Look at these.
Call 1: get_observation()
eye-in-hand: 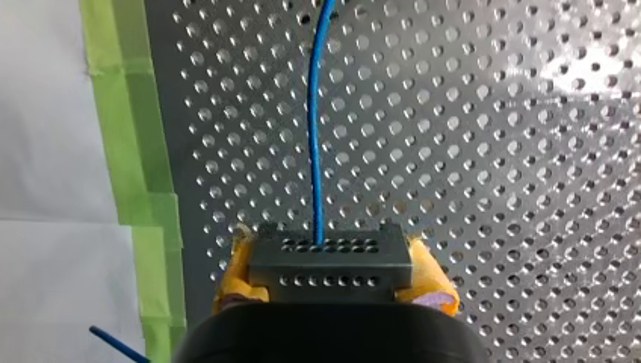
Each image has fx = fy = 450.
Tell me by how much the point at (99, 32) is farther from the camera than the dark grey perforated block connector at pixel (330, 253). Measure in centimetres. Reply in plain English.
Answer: Looks like 21.8cm.
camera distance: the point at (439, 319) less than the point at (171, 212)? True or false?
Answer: True
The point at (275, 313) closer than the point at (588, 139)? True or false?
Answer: True
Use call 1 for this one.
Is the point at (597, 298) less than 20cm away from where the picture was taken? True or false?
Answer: False
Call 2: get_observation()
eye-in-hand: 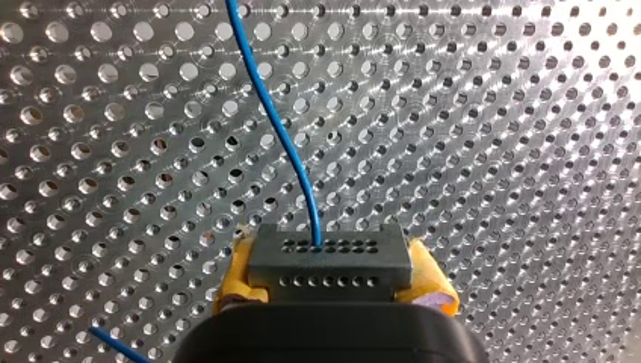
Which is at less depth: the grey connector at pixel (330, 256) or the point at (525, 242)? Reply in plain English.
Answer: It's the grey connector at pixel (330, 256).
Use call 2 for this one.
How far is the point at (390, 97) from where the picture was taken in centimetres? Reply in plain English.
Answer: It's 27.2cm away.
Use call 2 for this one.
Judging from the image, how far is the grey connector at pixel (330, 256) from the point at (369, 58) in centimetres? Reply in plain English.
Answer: Around 17.4cm.
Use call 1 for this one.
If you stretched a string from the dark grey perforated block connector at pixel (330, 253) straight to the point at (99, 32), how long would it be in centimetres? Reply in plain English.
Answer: About 30.5cm, straight-line.
